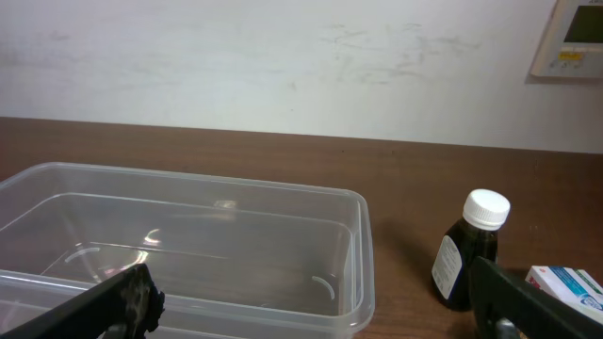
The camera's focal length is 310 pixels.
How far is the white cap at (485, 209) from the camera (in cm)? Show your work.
Physical span ≈ 3.2 cm
Endpoints: (480, 228), (492, 191)
Span in pixels = √((492 - 480)² + (228 - 191)²) = 39 px
Distance = focal length × physical span / span in pixels = 310 × 3.2 / 39 = 25.4 cm
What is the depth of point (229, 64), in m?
0.59
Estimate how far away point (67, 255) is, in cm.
32.7
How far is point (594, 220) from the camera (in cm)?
40.2
